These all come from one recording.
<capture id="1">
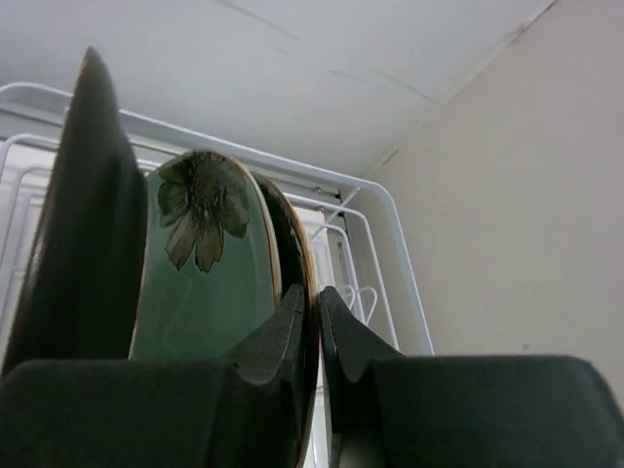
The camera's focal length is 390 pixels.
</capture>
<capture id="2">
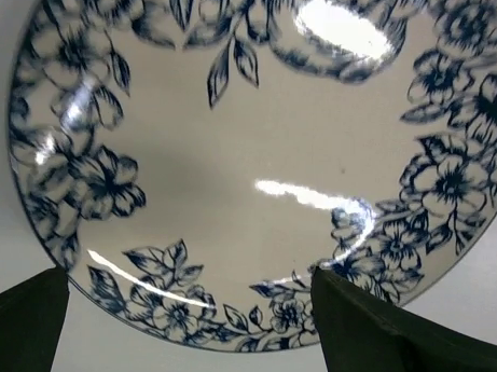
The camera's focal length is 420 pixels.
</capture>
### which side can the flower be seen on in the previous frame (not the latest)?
Left.

